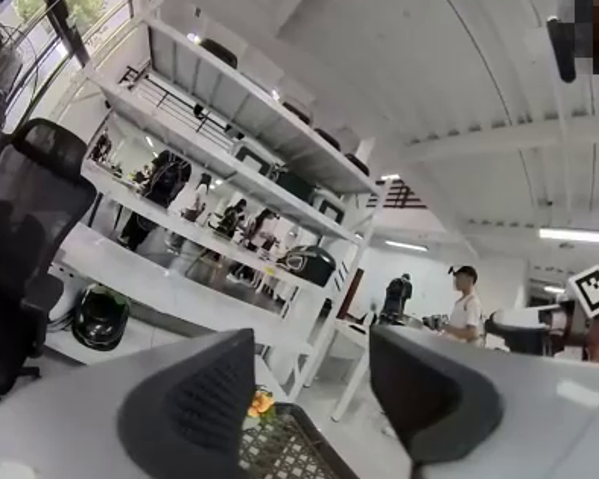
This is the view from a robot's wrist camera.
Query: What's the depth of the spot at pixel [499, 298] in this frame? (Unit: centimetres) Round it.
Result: 353 centimetres.
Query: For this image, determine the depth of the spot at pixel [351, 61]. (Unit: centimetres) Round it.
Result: 170 centimetres.
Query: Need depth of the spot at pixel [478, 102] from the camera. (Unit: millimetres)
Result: 1434 millimetres.
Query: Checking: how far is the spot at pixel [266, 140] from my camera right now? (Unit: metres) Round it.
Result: 1.71 metres.
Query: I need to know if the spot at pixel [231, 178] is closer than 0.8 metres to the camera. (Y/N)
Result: N.
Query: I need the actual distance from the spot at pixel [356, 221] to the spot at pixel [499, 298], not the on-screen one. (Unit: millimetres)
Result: 4047 millimetres.
